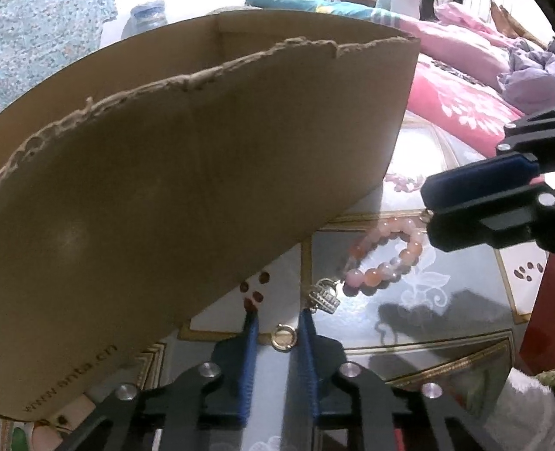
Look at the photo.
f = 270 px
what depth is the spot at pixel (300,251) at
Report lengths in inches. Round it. 6 in
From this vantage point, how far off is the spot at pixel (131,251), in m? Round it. 0.07 m
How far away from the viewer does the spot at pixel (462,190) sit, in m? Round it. 0.09 m
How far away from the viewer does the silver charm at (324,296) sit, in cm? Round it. 13 cm
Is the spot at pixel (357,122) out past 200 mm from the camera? no
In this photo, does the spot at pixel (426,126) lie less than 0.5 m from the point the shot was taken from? yes
